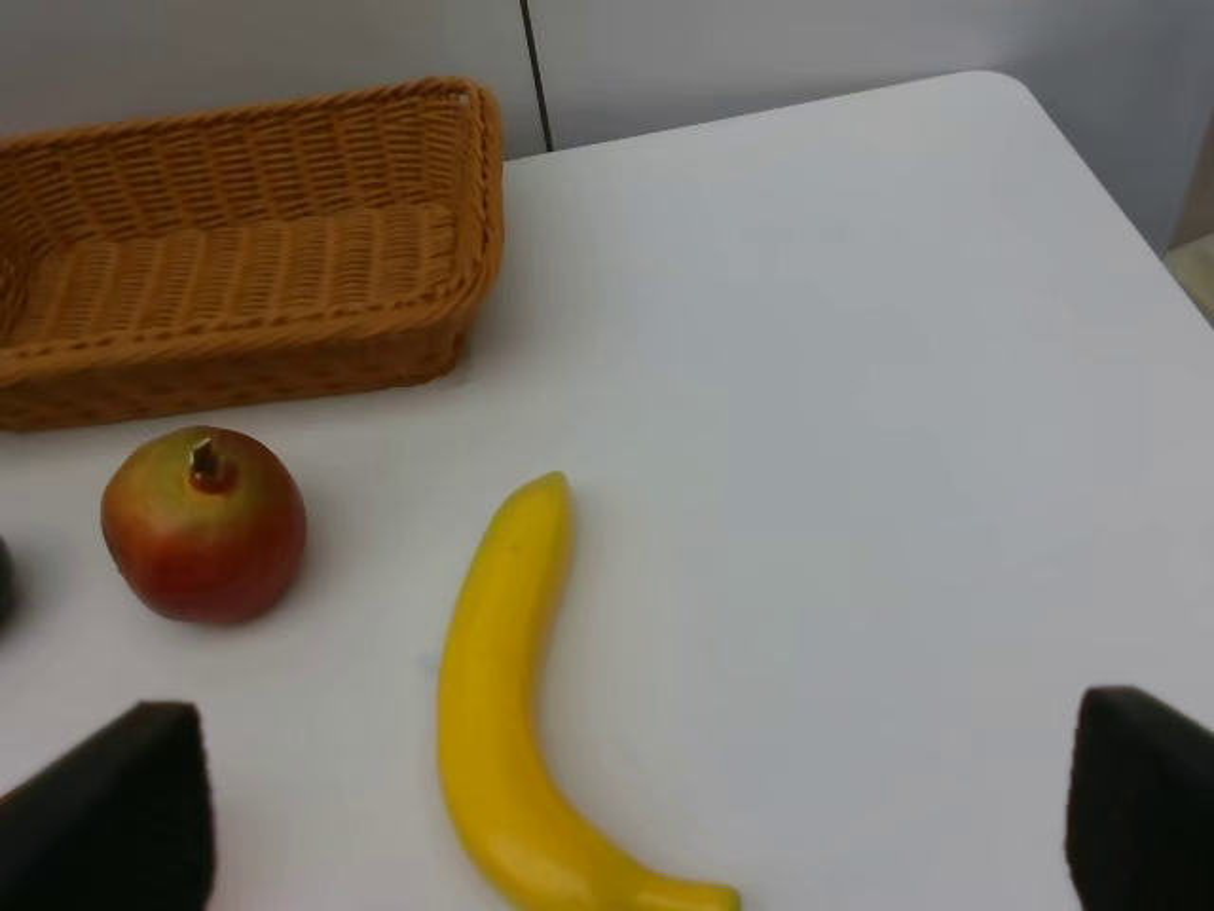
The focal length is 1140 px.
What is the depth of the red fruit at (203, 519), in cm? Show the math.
Physical span ~ 7.3 cm
Edge pixels: (203, 427), (203, 623)
Span in pixels = 623 - 427 = 196 px
Depth = focal length * physical span / span in pixels = 1140 * 7.3 / 196 = 42.5 cm
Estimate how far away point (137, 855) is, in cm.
10.3
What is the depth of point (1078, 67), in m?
0.667
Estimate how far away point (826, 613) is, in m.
0.428
